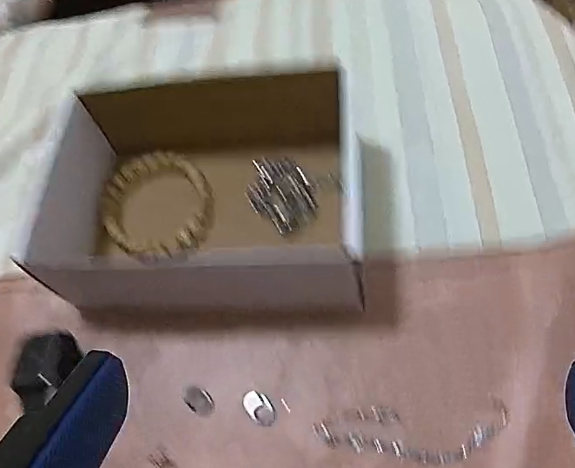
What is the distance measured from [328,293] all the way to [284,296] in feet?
0.077

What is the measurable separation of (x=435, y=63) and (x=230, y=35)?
169mm

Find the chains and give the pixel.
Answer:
(399,448)

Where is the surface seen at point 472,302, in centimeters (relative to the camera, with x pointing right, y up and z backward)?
(10.2, -3.9, -28.6)

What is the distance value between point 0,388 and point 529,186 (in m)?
0.366

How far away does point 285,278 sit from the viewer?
0.853 ft

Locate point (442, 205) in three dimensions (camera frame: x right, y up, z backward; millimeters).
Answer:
(94, 17, -318)

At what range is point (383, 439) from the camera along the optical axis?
260 mm

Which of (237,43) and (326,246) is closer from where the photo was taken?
(326,246)

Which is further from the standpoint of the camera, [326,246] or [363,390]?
[326,246]

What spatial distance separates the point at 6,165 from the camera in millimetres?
392

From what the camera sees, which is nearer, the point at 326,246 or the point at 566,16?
the point at 326,246

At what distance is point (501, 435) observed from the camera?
0.249 metres

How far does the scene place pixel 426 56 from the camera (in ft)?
1.231

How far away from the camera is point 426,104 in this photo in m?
0.356

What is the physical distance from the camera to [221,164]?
0.357 meters

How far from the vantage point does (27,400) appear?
0.255 metres

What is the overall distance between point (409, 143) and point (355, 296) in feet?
0.400
